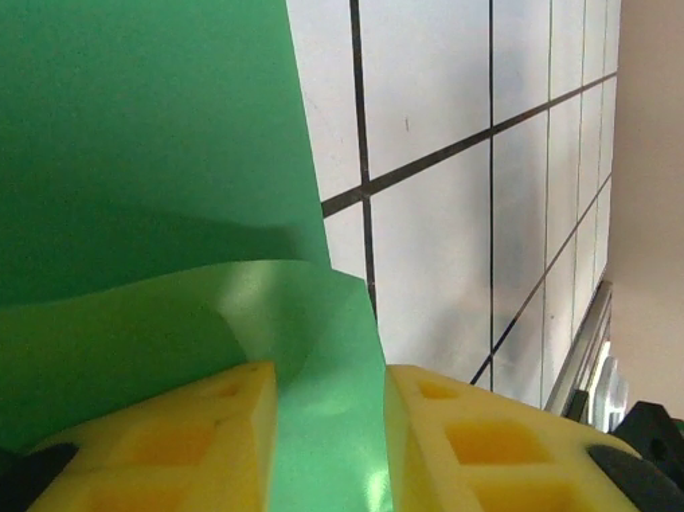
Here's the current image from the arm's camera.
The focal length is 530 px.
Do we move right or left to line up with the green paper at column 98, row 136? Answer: Left
